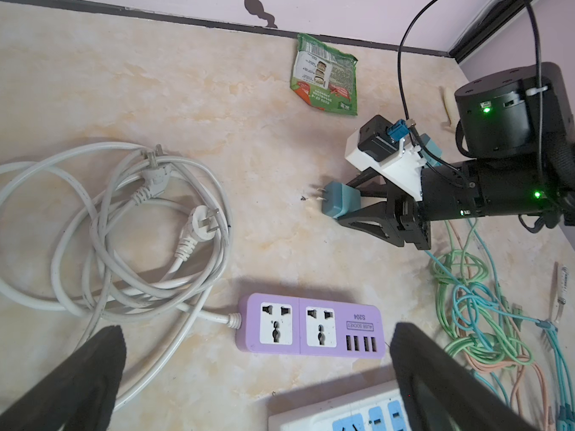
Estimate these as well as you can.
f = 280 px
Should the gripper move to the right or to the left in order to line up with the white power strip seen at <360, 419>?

right

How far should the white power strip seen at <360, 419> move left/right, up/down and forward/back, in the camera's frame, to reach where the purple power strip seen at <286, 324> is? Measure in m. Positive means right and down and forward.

-0.068, -0.080, +0.011

